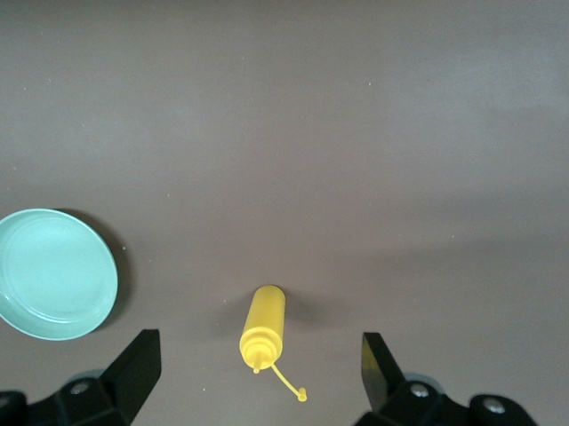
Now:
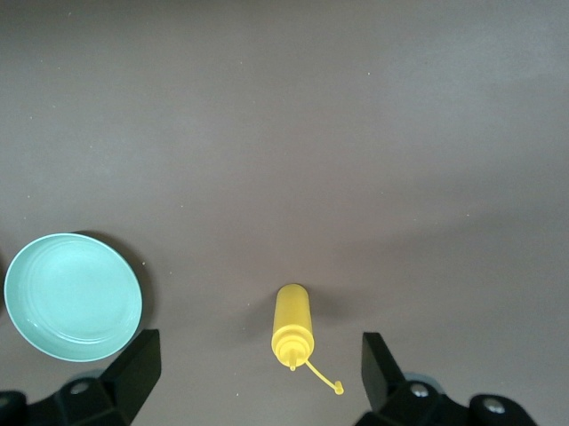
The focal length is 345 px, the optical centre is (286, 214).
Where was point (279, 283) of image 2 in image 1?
[258, 283]
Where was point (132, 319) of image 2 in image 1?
[106, 304]
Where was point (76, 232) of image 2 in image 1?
[58, 209]
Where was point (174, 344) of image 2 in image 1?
hidden
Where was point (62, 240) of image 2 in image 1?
[43, 216]
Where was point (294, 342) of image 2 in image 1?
[262, 344]
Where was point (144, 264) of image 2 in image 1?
[124, 249]
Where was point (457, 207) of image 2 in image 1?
[443, 227]
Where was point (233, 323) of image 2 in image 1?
[207, 318]
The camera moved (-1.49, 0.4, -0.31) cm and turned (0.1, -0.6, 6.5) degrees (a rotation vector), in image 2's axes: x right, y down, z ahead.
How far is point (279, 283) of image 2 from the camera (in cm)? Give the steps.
In image 1: (258, 283)
Lens distortion: small
Corrected for the turn = (258, 283) rotated by (-0.1, 0.6, -6.5) degrees = (270, 286)
Parallax in x = 270 - 279 = -9 px, too small to triangulate
Depth ≈ 51.4 cm
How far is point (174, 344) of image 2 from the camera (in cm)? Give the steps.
In image 1: hidden, so can't triangulate
Depth ≈ 53.4 cm
